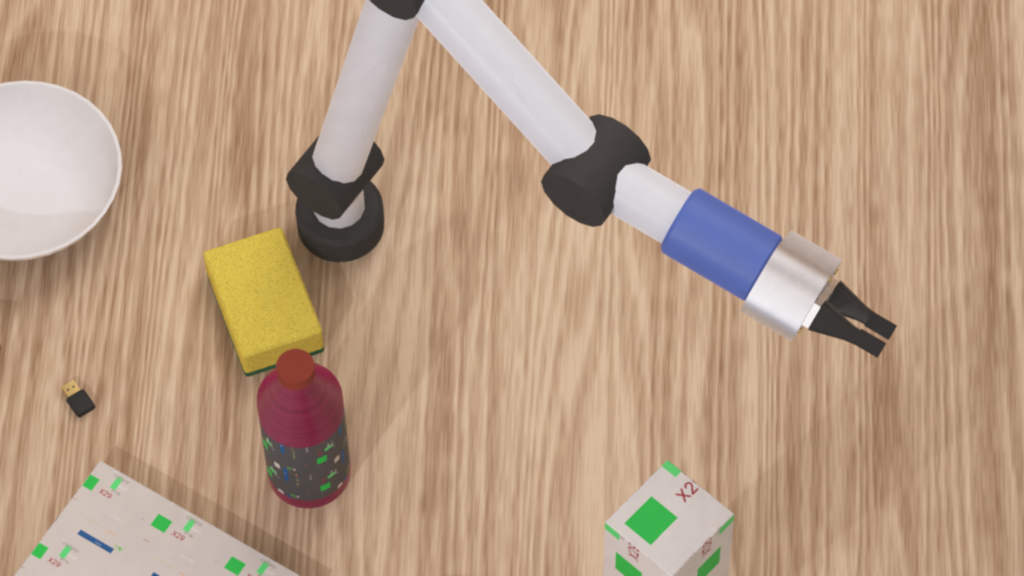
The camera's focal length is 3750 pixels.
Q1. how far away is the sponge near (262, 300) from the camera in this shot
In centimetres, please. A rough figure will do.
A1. approximately 311 cm

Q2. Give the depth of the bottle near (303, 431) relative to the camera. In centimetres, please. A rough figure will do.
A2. approximately 294 cm

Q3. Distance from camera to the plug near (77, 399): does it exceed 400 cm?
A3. no

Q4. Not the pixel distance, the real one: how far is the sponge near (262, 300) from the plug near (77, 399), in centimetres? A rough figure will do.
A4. approximately 17 cm

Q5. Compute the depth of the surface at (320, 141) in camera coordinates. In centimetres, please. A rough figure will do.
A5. approximately 304 cm

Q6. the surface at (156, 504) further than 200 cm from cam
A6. yes

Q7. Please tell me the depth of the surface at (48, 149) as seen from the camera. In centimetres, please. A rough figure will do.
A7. approximately 322 cm

